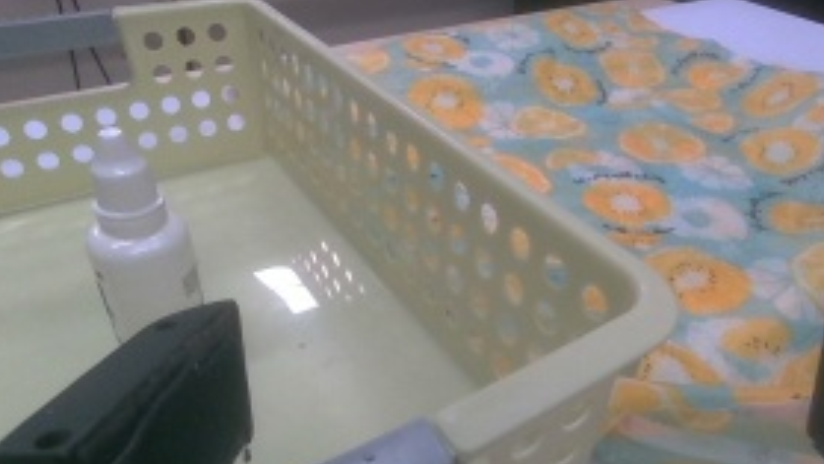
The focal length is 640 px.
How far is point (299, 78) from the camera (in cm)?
28.8
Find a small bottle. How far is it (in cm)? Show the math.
Pixel: (140, 246)
Edge pixels: (88, 244), (171, 213)
Apparent size = √((171 − 88)² + (244 − 213)²) = 89 px
Real size ≈ 2.6 cm
Distance = focal length × real size / apparent size = 640 × 2.6 / 89 = 18.7 cm
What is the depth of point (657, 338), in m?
0.130
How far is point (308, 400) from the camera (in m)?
0.222
